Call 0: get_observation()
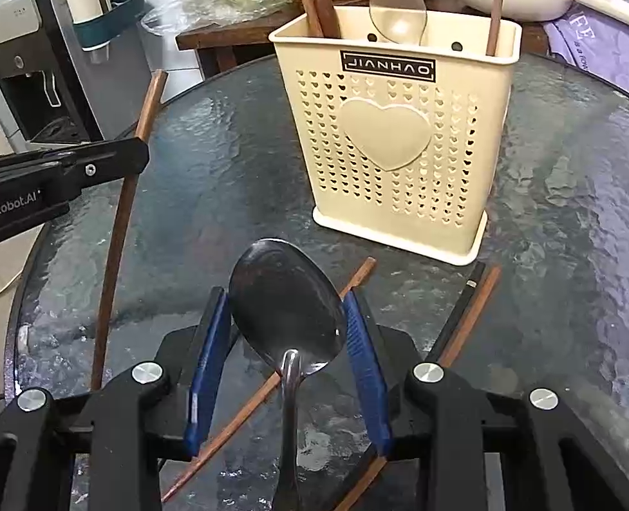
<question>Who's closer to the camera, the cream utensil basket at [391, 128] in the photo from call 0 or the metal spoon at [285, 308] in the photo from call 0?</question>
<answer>metal spoon</answer>
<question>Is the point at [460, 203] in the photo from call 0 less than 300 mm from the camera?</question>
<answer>Yes.</answer>
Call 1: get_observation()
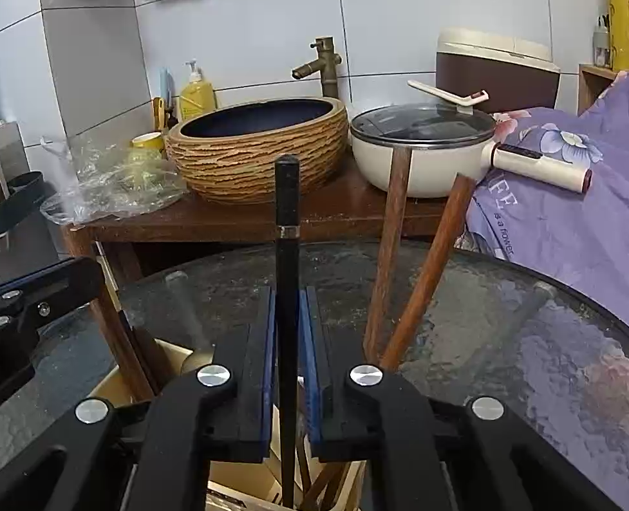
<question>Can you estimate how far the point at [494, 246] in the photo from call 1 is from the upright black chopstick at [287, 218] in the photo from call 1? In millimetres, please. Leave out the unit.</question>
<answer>599</answer>
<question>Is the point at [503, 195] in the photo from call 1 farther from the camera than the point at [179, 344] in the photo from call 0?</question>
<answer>Yes.</answer>
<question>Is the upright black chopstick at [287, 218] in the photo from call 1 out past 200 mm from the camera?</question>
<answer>No.</answer>
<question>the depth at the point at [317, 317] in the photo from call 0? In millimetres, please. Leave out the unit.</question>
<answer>120</answer>
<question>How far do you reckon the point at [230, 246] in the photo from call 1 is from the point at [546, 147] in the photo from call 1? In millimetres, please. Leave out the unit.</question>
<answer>629</answer>
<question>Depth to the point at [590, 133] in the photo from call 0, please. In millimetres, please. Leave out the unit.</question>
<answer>354</answer>
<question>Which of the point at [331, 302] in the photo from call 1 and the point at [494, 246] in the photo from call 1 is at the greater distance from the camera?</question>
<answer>point at [494, 246] in the photo from call 1</answer>
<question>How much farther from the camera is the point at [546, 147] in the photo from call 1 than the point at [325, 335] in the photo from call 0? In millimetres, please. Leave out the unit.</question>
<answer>454</answer>
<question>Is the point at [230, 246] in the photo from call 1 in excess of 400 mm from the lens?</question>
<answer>Yes.</answer>
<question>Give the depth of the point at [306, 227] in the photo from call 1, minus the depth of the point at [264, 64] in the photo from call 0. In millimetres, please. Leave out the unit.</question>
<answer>116</answer>
